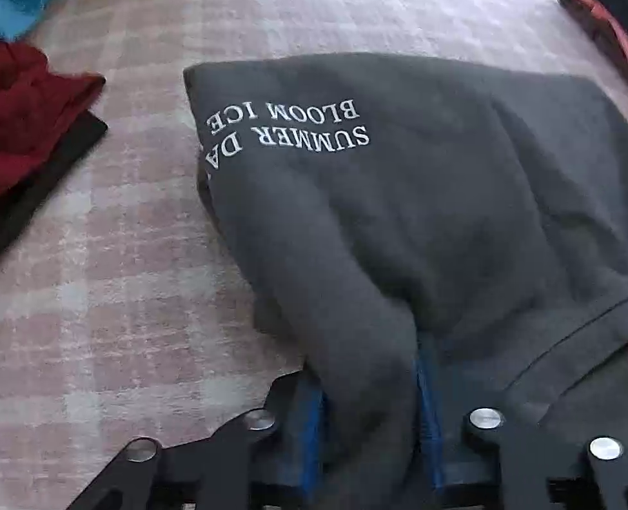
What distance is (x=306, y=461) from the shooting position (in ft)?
0.22

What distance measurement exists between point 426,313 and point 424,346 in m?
0.01

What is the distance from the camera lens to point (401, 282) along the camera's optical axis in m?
0.11

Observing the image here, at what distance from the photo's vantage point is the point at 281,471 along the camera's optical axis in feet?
0.21

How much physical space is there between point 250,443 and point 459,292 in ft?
0.26

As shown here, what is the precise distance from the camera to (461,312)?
0.12 m

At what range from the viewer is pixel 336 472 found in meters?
0.09

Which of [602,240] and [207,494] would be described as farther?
[602,240]

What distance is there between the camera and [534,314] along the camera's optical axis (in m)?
0.12

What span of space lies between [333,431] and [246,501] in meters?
0.04

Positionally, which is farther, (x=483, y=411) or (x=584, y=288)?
(x=584, y=288)

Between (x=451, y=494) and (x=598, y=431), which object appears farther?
(x=598, y=431)

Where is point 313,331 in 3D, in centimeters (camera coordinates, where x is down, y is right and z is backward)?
(1.8, 0.0, -9.3)

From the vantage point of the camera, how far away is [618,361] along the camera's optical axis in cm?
11.9

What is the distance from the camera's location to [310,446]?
71mm

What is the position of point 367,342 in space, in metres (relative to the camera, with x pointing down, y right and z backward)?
(0.021, 0.012, -0.092)

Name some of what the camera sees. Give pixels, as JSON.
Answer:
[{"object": "pink plaid worktop", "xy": [136, 267]}, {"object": "grey shirt", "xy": [432, 203]}]

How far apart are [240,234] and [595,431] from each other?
0.14 m
